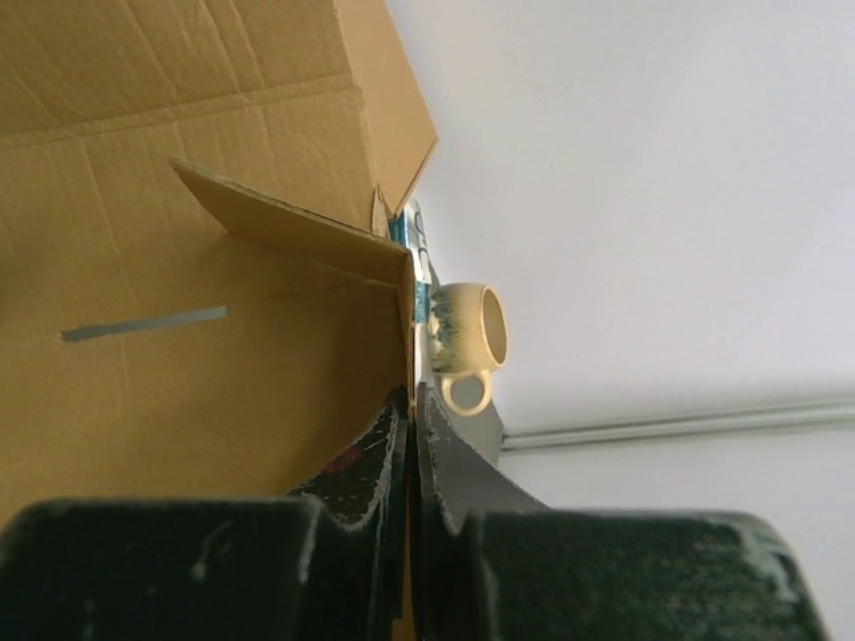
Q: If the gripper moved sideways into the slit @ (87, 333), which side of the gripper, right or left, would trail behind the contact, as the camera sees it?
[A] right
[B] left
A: [A] right
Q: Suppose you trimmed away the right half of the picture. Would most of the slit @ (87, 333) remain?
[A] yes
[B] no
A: [A] yes
